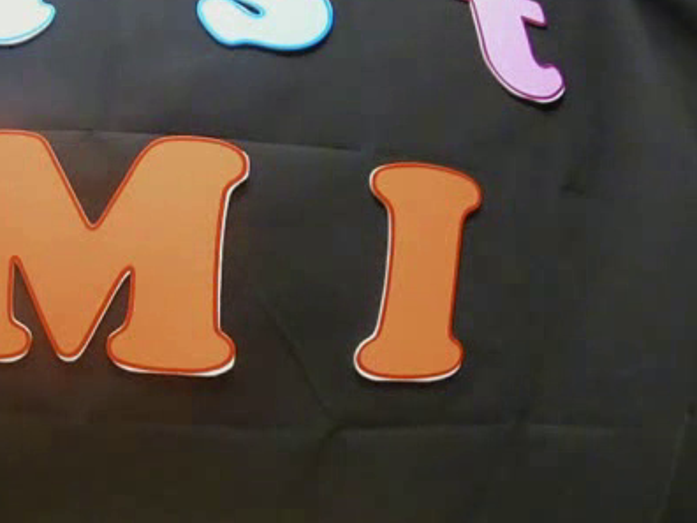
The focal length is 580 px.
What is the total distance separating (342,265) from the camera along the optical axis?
25.61 inches

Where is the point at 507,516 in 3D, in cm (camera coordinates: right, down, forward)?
(27.4, 38.8, 73.3)

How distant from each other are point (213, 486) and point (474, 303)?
1.334 ft

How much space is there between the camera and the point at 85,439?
0.555 meters

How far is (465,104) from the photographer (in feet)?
2.399

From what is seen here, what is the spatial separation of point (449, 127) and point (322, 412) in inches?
16.93

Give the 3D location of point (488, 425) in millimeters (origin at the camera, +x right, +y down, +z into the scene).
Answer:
(204, 229, 714)

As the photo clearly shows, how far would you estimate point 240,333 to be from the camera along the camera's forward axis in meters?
0.610

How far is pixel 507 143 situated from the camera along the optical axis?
744 millimetres

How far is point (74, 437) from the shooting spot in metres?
0.551

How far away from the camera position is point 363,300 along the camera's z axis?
65.8 cm

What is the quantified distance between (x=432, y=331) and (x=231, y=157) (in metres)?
0.330

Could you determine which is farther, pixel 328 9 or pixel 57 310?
pixel 328 9

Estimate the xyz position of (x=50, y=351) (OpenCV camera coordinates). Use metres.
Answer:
(-0.323, 0.112, 0.541)

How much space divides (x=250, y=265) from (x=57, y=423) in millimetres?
304

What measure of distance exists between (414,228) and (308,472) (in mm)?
351

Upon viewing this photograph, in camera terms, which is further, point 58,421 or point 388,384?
point 388,384

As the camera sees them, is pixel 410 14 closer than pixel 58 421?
No

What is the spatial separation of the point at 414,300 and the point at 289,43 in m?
0.381

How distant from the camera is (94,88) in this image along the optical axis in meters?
0.581

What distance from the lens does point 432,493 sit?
69.5 centimetres
